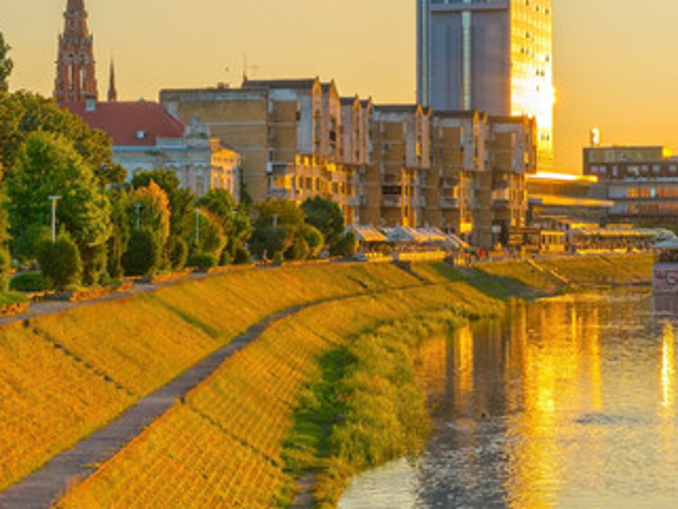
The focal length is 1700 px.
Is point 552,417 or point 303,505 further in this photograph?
point 552,417

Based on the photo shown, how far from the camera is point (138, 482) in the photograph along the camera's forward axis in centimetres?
4348

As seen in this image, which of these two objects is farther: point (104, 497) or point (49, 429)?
point (49, 429)

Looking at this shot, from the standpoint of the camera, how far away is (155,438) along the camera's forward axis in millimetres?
49309

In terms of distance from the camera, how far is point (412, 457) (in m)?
61.7

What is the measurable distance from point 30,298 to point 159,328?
6.08 meters

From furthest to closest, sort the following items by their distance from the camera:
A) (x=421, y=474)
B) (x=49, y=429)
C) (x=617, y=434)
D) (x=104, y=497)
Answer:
(x=617, y=434) → (x=421, y=474) → (x=49, y=429) → (x=104, y=497)

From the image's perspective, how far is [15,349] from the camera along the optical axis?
57006mm

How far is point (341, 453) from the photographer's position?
5962 centimetres

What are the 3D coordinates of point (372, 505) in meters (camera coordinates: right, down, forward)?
(1.02, 7.57, 51.75)

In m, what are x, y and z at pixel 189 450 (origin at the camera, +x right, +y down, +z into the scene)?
(-4.45, 5.82, 50.96)

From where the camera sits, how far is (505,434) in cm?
6842

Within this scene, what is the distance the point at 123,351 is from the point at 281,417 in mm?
6963

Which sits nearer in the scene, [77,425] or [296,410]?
[77,425]

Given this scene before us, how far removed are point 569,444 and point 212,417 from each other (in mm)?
15118

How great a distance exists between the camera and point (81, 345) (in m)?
64.6

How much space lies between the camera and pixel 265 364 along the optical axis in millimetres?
78976

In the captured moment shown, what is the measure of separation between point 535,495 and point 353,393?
70.2 ft

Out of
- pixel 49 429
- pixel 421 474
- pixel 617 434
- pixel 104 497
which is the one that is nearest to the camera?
pixel 104 497

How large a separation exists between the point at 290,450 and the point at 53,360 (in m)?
8.78

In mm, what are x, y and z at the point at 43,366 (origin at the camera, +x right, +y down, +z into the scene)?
(-9878, 3725, 57213)

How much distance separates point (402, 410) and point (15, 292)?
1996cm

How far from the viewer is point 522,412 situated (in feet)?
247
